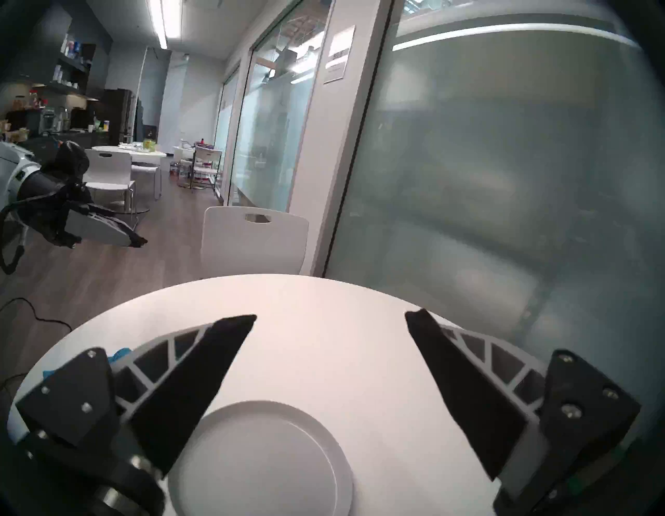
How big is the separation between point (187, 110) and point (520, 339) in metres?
6.027

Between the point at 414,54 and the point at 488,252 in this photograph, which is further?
the point at 414,54

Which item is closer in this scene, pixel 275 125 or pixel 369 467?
pixel 369 467

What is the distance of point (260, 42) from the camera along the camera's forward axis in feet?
9.349

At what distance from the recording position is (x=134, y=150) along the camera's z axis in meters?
2.740

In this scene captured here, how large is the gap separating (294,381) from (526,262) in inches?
25.39

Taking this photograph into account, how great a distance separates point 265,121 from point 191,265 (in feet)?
5.263

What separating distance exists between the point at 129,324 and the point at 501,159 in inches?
37.65

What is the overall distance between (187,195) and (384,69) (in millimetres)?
4307

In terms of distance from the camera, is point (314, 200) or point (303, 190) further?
point (303, 190)

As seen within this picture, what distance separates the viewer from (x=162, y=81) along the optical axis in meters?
4.212

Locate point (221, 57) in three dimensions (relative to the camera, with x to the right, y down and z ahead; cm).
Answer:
(-208.2, -375.0, 432.7)

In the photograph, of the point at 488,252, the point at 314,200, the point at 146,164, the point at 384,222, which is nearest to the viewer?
the point at 488,252

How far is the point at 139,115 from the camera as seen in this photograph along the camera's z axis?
4259 millimetres

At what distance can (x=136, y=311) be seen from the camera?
0.410 meters

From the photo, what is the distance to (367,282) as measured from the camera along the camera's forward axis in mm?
1139

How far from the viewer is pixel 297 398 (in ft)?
1.111

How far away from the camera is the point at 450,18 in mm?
758

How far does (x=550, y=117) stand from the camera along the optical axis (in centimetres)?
53.8

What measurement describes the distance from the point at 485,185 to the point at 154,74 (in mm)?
6050

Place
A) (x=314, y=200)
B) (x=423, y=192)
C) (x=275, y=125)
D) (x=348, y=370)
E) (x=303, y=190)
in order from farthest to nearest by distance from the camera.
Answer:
(x=275, y=125)
(x=303, y=190)
(x=314, y=200)
(x=423, y=192)
(x=348, y=370)

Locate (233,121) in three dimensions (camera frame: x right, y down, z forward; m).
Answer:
(-1.430, -1.951, 3.617)

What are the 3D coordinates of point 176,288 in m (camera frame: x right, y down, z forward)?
(-0.325, 0.078, 0.511)
